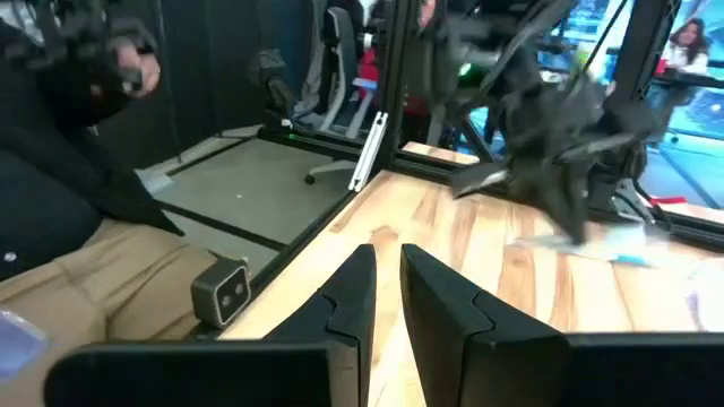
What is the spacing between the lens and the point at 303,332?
0.194 feet

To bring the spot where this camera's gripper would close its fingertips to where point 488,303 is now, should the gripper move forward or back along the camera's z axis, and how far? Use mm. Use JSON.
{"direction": "back", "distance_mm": 41}

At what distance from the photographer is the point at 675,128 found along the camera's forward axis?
353.7 cm

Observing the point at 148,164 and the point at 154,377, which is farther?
the point at 148,164

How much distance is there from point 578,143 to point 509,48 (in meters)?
0.104

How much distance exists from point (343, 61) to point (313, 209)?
867 millimetres

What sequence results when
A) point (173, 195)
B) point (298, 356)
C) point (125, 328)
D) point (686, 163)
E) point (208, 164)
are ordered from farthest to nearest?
point (686, 163) → point (208, 164) → point (173, 195) → point (125, 328) → point (298, 356)

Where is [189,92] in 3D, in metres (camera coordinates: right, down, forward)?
(-1.183, -0.748, 2.541)

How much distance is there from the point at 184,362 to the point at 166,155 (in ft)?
9.160

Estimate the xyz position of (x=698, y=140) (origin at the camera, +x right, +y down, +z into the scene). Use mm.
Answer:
(3252, -568, 3504)

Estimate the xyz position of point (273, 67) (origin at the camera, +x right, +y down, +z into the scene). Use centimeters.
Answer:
(-16.5, -25.2, 69.7)

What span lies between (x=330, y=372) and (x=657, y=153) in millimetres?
4507

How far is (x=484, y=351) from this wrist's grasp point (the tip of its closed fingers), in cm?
5.6

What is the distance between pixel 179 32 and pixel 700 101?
4.431 m

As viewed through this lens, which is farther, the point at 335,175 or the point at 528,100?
the point at 335,175

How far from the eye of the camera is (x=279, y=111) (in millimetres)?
740

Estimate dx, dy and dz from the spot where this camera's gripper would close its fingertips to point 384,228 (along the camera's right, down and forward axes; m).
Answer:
(0.023, 0.022, 0.408)

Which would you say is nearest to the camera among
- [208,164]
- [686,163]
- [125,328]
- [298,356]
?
[298,356]

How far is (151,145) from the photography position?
235.4cm

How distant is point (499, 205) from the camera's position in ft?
2.010

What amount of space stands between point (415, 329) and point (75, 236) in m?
0.474

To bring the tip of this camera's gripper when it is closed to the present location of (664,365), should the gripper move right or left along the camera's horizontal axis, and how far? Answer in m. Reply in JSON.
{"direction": "right", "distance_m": 0.020}

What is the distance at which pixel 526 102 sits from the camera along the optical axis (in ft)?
1.071

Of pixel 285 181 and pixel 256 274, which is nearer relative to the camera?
pixel 256 274

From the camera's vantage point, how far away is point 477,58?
31.8 cm

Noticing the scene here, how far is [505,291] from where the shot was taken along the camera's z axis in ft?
1.389

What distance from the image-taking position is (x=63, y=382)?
3.6 centimetres
